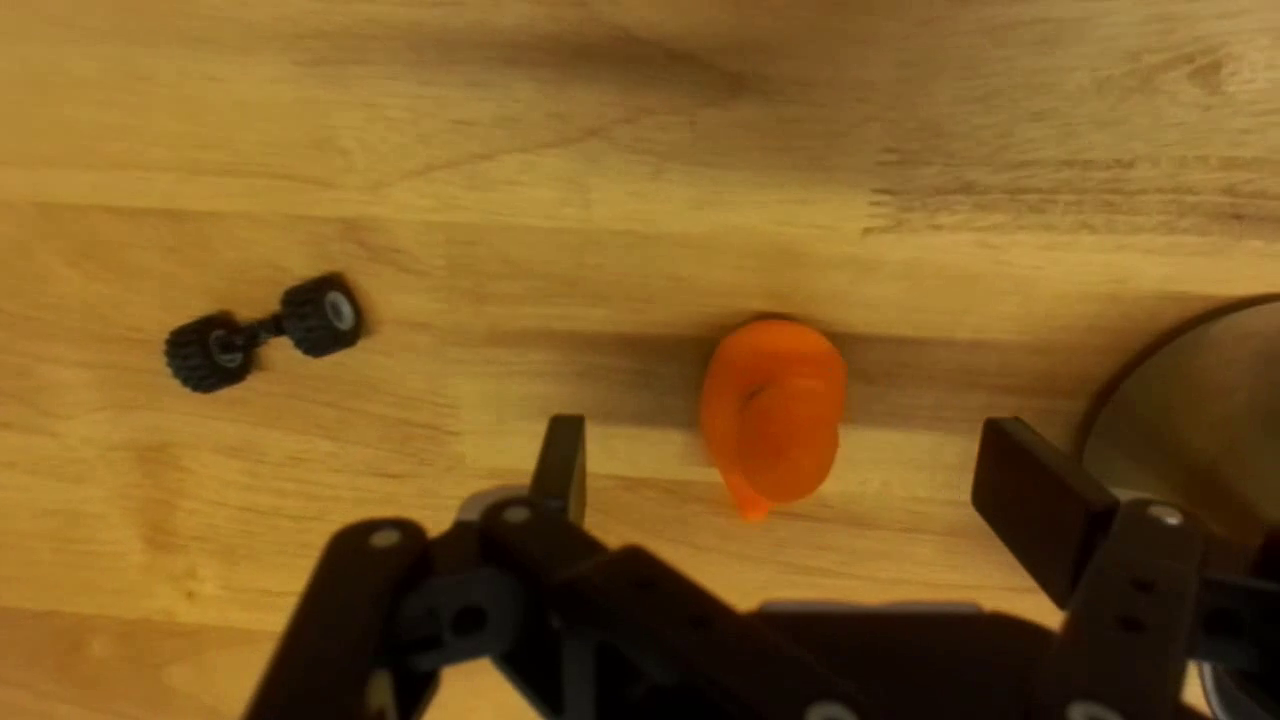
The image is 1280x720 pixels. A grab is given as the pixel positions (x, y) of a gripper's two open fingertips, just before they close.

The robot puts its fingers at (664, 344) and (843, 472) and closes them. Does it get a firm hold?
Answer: Yes

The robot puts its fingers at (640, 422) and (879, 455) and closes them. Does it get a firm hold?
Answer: Yes

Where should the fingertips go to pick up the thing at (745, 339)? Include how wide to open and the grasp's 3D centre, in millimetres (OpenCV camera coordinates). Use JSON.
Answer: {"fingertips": [[660, 405], [869, 434]], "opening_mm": 59, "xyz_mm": [34, 16, 205]}

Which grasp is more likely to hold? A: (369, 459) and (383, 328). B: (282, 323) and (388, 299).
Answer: B

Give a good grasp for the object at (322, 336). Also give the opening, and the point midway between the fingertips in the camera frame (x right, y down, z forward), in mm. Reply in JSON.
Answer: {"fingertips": [[331, 380], [334, 232]], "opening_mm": 45, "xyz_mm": [-86, -15, 204]}

